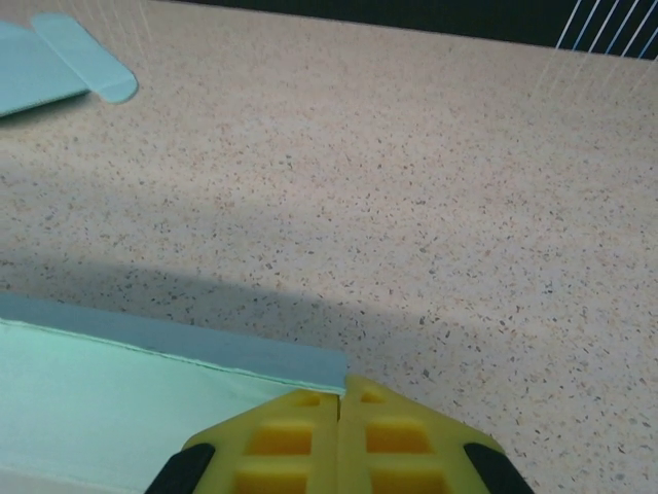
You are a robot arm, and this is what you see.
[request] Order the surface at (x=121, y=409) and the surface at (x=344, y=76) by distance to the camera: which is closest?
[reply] The surface at (x=121, y=409).
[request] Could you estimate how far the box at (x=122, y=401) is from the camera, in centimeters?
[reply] 11.2 cm.
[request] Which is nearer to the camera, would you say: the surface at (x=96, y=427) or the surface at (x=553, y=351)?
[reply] The surface at (x=96, y=427).
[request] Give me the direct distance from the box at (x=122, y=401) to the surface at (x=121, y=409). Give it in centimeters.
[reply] 0.3 cm.
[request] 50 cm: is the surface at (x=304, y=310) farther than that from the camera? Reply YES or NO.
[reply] NO.
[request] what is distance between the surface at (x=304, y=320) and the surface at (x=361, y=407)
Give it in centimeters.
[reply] 15.6 cm.
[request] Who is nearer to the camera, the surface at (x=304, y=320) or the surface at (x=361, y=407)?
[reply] The surface at (x=361, y=407).
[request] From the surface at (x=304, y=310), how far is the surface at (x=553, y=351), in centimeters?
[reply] 14.4 cm.
